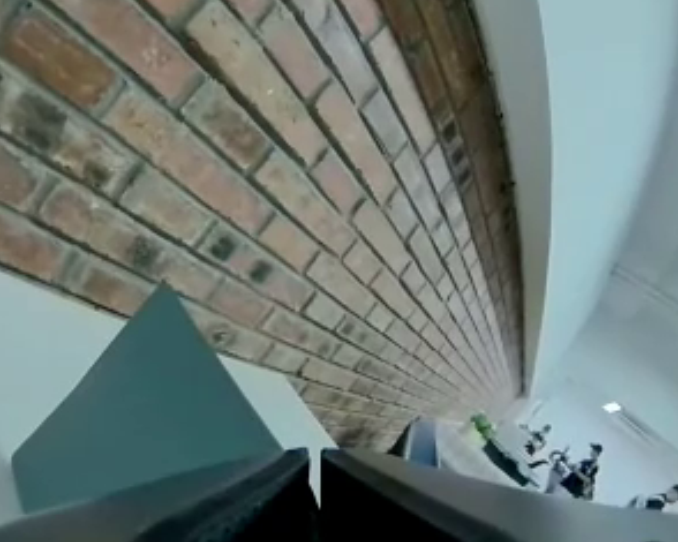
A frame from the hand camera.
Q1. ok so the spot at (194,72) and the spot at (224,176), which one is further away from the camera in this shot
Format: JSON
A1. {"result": "spot at (224,176)"}

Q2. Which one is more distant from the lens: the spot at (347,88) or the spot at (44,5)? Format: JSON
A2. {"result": "spot at (347,88)"}

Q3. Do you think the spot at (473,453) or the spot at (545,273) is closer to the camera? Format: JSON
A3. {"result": "spot at (545,273)"}

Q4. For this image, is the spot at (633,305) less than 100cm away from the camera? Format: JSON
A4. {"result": false}

